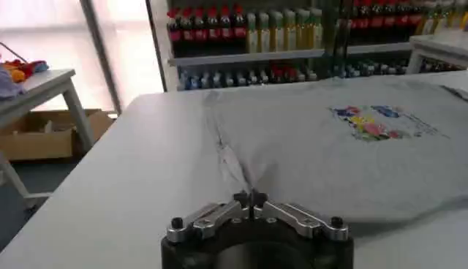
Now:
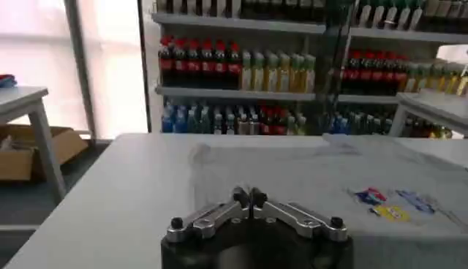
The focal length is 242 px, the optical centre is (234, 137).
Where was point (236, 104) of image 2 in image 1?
[246, 68]
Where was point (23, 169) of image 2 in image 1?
[64, 148]
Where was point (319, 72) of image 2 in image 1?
[326, 25]
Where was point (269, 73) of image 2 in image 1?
[275, 32]
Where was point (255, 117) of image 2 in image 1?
[266, 78]
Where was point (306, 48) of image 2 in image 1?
[312, 1]
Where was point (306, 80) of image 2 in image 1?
[313, 35]
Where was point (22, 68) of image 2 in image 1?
[49, 57]
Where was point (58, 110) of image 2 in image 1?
[86, 94]
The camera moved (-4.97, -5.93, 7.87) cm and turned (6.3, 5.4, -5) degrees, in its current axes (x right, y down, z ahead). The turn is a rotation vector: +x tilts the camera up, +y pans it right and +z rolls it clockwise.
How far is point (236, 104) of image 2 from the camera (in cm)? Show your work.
Match in image 1: (246, 68)
Lens distortion: small
With the camera's turn undone = (246, 68) rotated by (-6.3, -5.4, 5) degrees = (228, 96)
Shift in x = 228 − 236 = -8 px, too small to triangulate
Depth ≈ 155.6 cm
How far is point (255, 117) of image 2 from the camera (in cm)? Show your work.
Match in image 1: (266, 78)
Lens distortion: small
With the camera's turn undone = (266, 78) rotated by (-6.3, -5.4, 5) degrees = (246, 108)
Shift in x = 246 − 255 = -9 px, too small to triangulate
Depth ≈ 139.0 cm
